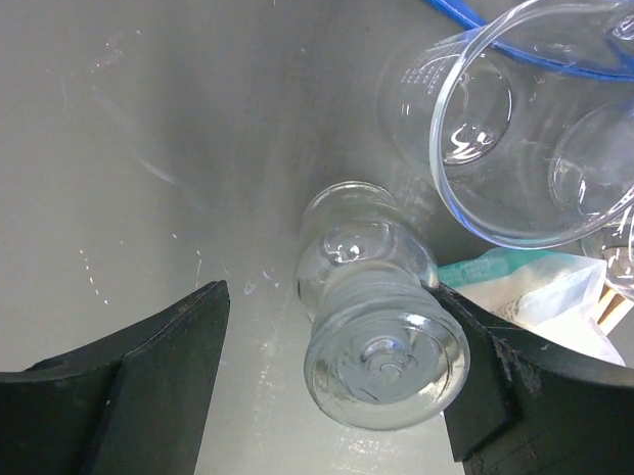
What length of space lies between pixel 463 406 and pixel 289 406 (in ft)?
0.41

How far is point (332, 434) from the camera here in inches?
8.49

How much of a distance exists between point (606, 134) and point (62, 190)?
0.22m

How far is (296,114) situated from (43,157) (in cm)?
10.3

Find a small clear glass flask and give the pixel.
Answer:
(382,341)

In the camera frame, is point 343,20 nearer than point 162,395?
No

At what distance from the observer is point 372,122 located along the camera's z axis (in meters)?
0.15

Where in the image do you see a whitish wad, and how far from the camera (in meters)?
(541, 300), 0.138 meters

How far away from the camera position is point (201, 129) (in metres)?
0.16

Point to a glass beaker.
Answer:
(521, 127)

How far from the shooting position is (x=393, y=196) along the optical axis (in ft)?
0.55

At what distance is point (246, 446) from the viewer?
21.9cm

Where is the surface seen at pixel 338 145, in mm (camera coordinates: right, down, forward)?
(9, -36, 159)

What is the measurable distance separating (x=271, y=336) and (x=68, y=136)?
0.12 m

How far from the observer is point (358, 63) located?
148mm

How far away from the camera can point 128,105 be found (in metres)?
0.15

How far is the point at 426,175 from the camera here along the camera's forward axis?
163 mm

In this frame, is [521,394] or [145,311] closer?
[521,394]

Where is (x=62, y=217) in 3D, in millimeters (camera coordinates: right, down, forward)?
(-108, -9, 169)

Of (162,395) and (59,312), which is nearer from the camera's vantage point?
(162,395)
